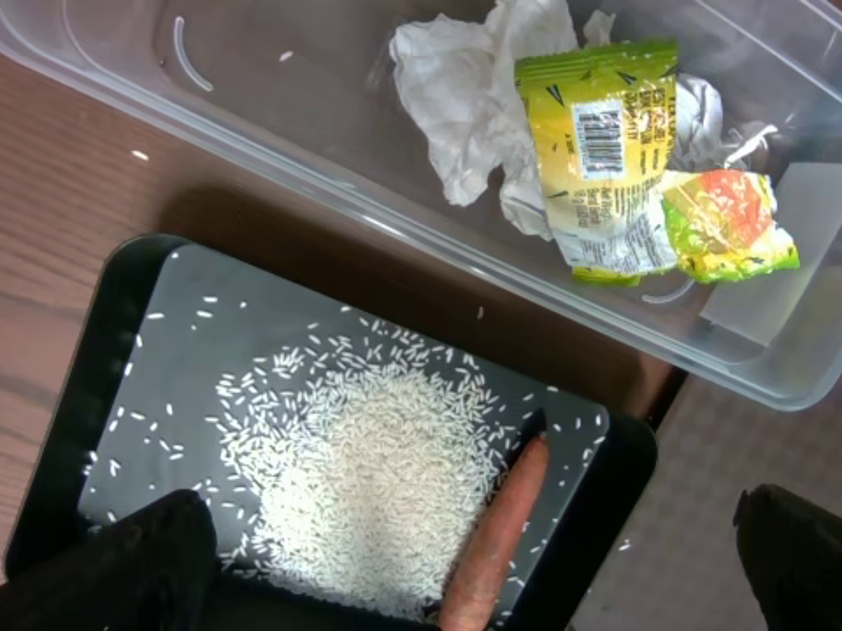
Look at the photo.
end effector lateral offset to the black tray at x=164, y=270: Left 5.6 inches
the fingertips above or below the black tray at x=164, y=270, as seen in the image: Below
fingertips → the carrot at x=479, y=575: 9.6 inches
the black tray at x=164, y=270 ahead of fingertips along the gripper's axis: 7.0 inches
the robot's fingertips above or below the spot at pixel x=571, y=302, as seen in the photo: Below
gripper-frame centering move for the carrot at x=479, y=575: Right 0.2 inches, down 7.6 inches
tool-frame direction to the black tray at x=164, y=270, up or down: Down
